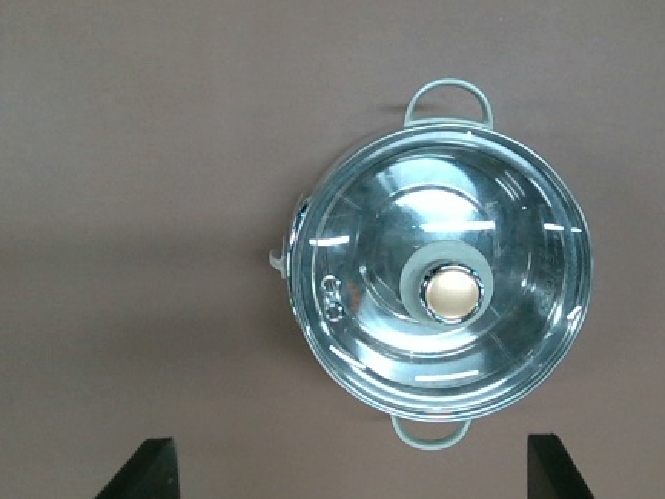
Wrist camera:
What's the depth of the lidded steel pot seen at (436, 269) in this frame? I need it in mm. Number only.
422
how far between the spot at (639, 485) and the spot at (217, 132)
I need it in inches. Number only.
23.0
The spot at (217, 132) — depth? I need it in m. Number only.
0.590
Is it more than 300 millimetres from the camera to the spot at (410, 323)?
Yes.
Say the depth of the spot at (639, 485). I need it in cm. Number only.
62.7
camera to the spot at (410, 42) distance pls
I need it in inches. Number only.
22.3
